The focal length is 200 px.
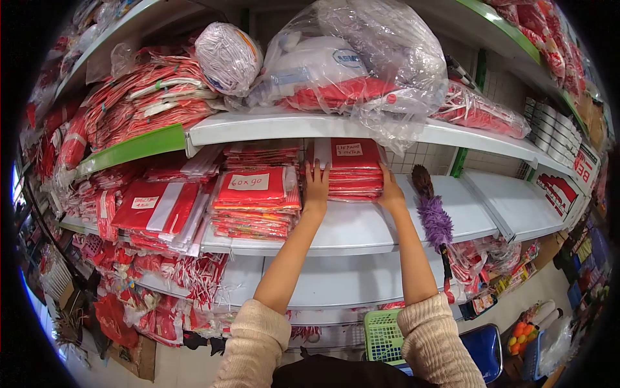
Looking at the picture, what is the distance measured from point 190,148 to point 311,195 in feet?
1.04

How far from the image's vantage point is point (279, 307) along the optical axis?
0.33 meters

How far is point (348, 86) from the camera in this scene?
0.715 ft

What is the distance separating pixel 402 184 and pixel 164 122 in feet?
2.47

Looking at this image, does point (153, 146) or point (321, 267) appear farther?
point (321, 267)

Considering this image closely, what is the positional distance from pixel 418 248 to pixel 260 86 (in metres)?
0.47

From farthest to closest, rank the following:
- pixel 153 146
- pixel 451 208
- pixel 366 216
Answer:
1. pixel 451 208
2. pixel 366 216
3. pixel 153 146

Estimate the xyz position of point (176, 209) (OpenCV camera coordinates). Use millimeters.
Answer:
(-367, 36, 418)

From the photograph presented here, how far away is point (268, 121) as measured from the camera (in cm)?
26.9

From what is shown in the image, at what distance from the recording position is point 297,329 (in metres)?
1.04

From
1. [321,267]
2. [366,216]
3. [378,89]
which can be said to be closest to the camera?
[378,89]

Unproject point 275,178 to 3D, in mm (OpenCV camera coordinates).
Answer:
(-104, -42, 477)

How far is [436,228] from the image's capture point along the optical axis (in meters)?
0.46

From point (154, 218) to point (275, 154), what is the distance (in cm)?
38.1

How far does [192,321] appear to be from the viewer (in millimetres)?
906

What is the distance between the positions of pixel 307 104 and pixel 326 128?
0.149 feet

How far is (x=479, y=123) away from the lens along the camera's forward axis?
1.043 ft

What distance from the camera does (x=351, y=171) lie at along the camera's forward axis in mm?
557

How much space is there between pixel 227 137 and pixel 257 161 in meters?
0.25

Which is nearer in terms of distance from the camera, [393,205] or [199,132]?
[199,132]

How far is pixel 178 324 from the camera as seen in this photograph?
0.88m

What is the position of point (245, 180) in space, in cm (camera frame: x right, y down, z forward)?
(-17.9, -3.8, 47.2)
